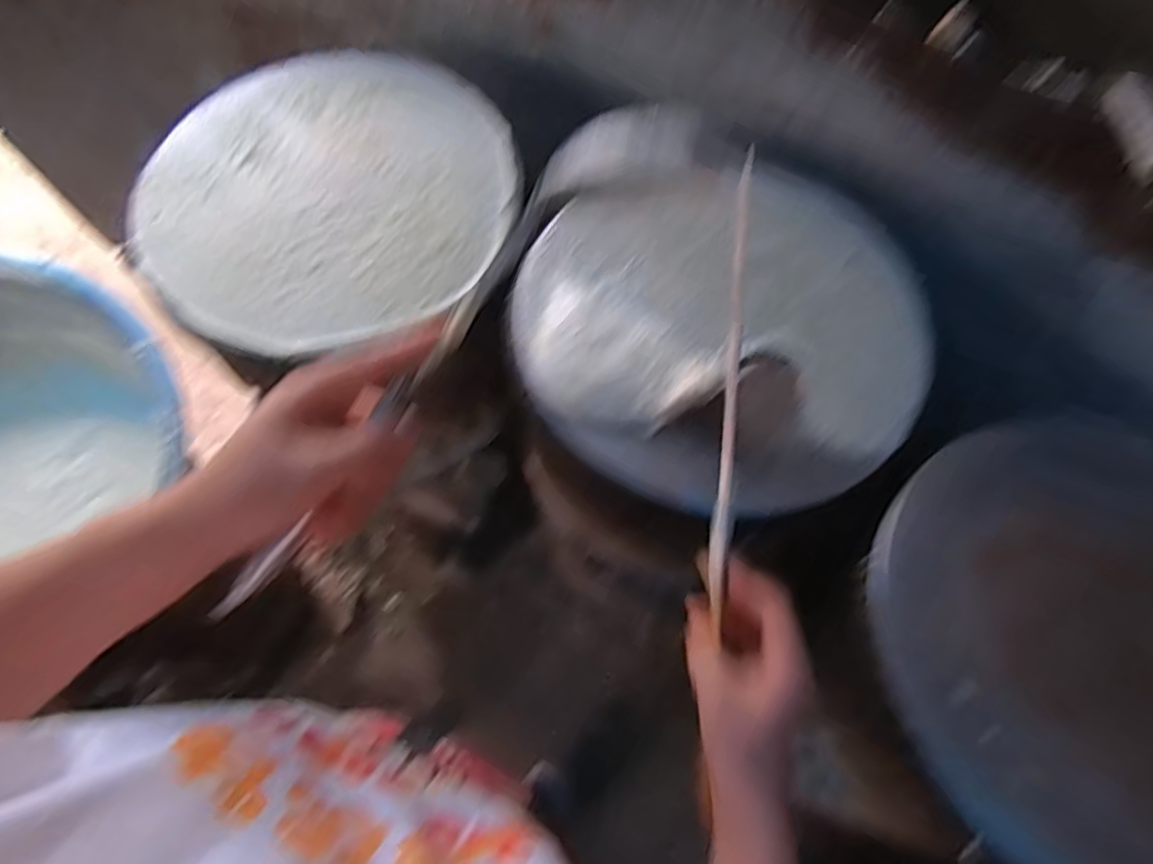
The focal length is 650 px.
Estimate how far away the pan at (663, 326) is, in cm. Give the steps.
Endpoints: (507, 340), (934, 340)
Physical size ≈ 38.5 cm
Size in the image = 934 - 507 = 427 px
Distance = focal length · physical size / size in the image = 650 · 38.5 / 427 = 58.6 cm
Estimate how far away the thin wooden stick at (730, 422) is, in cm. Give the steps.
Endpoints: (752, 147), (714, 628)
Physical size ≈ 33.1 cm
Size in the image = √((752 - 714)² + (628 - 147)²) = 482 px
Distance = focal length · physical size / size in the image = 650 · 33.1 / 482 = 44.6 cm
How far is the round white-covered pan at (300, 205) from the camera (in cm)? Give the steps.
Endpoints: (127, 203), (520, 203)
Physical size ≈ 39.5 cm
Size in the image = 520 - 127 = 393 px
Distance = focal length · physical size / size in the image = 650 · 39.5 / 393 = 65.3 cm
